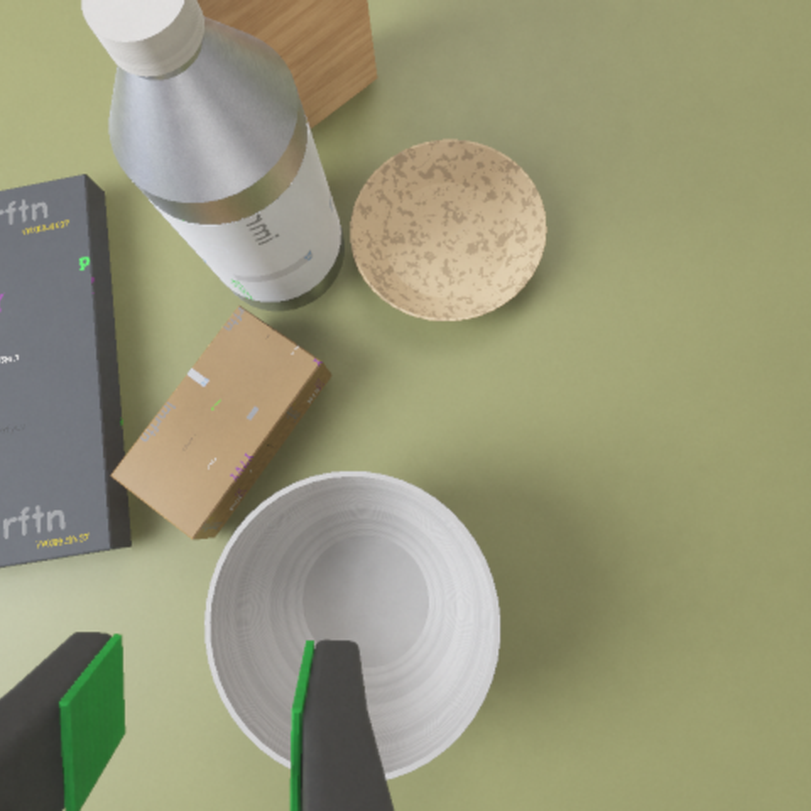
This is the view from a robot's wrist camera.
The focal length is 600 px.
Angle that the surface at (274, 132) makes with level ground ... 56°
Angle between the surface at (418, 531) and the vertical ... 38°
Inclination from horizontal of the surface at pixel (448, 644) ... 52°
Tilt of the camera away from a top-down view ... 11°
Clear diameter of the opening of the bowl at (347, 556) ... 11 centimetres
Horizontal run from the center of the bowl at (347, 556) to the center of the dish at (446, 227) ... 19 centimetres
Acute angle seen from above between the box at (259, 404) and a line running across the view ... 55°
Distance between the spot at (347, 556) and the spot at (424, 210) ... 18 centimetres
